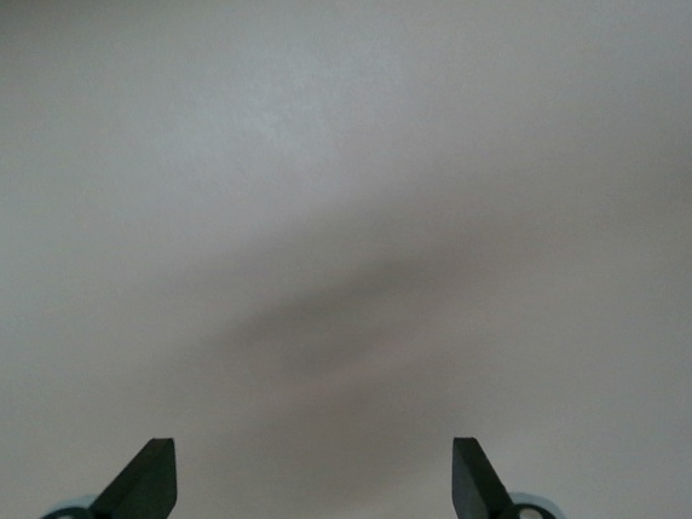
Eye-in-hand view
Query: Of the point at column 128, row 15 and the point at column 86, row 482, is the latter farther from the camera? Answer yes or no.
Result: Yes.
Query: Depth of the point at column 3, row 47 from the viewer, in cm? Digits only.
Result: 44.4
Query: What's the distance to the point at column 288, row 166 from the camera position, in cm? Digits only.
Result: 48.8
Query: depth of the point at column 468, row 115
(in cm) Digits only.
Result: 49.3
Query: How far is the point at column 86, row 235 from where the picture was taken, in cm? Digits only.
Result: 48.4
